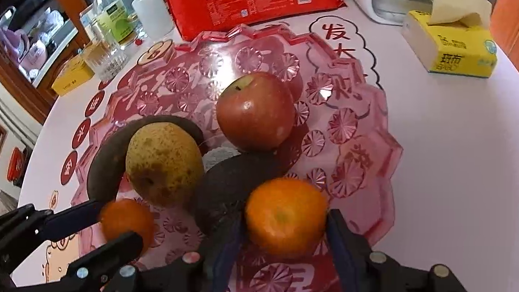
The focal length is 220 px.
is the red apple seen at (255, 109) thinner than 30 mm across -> No
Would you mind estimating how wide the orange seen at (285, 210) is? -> Approximately 42 mm
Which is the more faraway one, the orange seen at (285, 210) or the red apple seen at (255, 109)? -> The red apple
